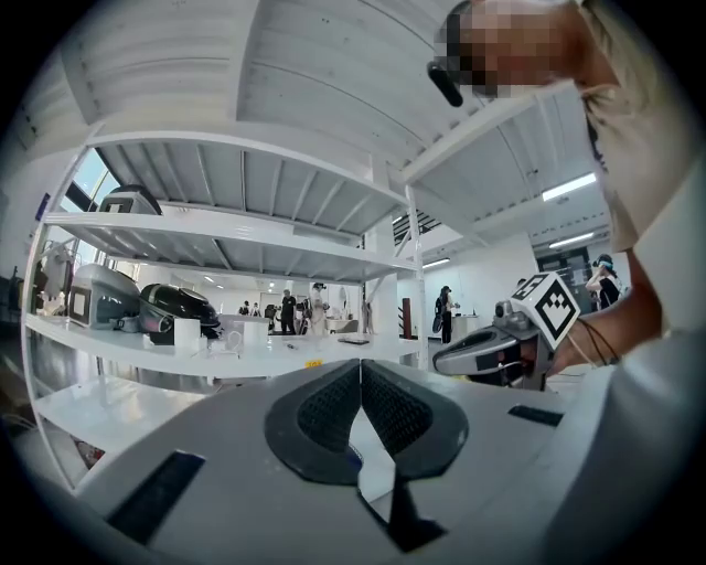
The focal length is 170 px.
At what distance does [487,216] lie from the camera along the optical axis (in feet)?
8.708

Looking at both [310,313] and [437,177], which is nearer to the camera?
[437,177]

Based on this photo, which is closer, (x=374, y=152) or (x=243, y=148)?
(x=243, y=148)

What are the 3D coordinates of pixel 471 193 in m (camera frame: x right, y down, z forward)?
(1.802, -1.369, 2.124)

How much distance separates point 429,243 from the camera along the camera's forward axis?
388.1cm

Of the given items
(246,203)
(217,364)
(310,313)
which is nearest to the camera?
(217,364)

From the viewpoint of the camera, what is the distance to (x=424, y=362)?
79.8cm

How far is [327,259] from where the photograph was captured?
2.443 feet

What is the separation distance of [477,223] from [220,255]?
3.918 m

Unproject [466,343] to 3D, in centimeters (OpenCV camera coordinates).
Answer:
(15.6, 9.0, 20.4)

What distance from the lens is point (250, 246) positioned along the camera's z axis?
0.612m

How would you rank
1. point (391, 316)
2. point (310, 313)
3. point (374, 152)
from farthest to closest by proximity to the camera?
point (310, 313)
point (374, 152)
point (391, 316)

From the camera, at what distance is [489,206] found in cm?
236.4

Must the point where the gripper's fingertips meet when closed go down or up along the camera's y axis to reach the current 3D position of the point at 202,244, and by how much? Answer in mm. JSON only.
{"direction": "up", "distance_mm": 205}

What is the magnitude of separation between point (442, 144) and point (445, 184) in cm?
81.4

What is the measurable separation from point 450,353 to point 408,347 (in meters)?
0.634

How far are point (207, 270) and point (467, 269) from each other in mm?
5029

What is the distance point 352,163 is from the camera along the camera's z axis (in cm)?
150.7

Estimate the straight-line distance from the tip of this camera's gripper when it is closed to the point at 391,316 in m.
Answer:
1.265

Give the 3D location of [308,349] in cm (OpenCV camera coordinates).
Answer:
(-20.7, 29.5, 67.3)

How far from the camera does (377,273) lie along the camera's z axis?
3.429ft

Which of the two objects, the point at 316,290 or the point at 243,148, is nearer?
the point at 243,148

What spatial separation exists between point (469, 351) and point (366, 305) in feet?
3.833

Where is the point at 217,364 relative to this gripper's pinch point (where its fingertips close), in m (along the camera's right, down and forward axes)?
(-0.408, 0.189, 0.259)

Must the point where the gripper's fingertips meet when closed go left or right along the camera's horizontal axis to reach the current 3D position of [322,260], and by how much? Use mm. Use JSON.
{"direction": "left", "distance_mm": 173}

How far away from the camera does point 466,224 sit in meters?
2.805

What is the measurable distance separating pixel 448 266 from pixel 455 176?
10.153ft
